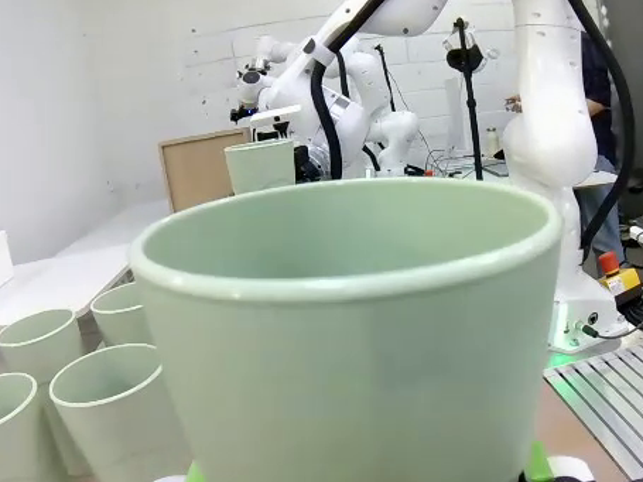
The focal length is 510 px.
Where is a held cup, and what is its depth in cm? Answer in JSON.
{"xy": [356, 373], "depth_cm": 6.5}
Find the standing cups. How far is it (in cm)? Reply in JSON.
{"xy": [10, 464], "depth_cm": 28.6}
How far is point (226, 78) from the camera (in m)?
3.21
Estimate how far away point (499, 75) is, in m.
3.10
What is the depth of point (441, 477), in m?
0.08
